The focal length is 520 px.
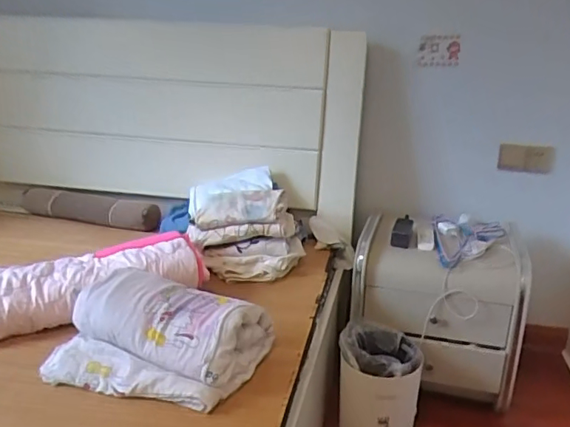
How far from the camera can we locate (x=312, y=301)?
1.315 m

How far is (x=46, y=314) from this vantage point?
3.746ft

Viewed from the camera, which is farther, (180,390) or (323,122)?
(323,122)

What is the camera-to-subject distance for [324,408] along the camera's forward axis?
4.485 feet

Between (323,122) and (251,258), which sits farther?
(323,122)

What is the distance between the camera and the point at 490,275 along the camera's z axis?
4.579 ft

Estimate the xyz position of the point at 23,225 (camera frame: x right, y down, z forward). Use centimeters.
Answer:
(-85.3, 4.0, 176.7)

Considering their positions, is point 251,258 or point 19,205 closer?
point 251,258

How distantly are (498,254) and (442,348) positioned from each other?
313 millimetres

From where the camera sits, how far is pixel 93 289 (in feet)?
3.369

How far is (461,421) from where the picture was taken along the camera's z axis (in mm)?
1430

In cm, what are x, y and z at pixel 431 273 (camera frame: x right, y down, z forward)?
(42.7, 17.6, 150.3)

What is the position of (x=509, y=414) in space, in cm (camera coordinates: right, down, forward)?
(64.2, 57.4, 145.9)

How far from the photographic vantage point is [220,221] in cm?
145.1

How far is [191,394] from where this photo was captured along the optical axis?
2.964ft

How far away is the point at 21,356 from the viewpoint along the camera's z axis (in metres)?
1.058

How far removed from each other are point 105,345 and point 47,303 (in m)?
0.224

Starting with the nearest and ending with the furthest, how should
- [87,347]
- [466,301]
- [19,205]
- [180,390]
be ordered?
[180,390] < [87,347] < [466,301] < [19,205]

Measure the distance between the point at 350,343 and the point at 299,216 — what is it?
1.667 ft

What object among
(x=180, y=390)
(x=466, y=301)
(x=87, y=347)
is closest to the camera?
(x=180, y=390)

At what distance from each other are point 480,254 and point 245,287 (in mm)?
667

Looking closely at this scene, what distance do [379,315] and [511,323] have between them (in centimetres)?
36.3

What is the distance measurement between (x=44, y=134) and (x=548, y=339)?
1839 mm
